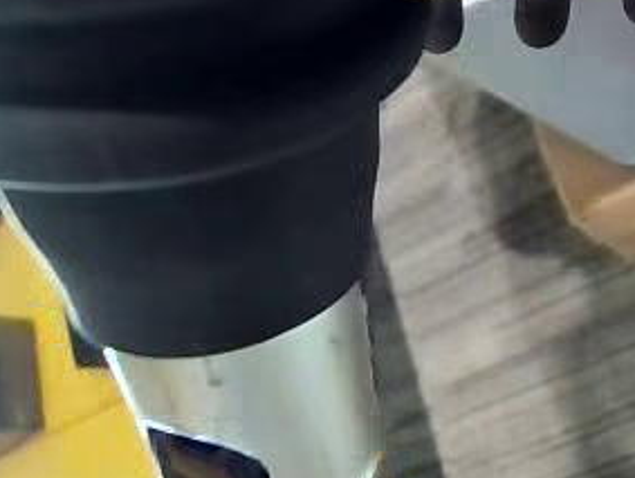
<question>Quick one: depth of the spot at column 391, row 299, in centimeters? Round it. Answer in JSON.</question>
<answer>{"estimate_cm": 74}</answer>
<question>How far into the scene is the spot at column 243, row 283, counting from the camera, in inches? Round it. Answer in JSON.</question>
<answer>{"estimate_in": 3}</answer>
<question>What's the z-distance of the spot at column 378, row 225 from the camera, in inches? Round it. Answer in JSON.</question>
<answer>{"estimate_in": 30}</answer>
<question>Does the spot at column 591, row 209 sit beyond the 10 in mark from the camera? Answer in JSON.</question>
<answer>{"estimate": true}</answer>
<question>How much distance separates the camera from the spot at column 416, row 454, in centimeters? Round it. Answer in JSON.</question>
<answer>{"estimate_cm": 69}</answer>
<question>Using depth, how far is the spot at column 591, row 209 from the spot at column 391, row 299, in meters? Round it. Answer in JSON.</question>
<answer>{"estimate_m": 0.33}</answer>
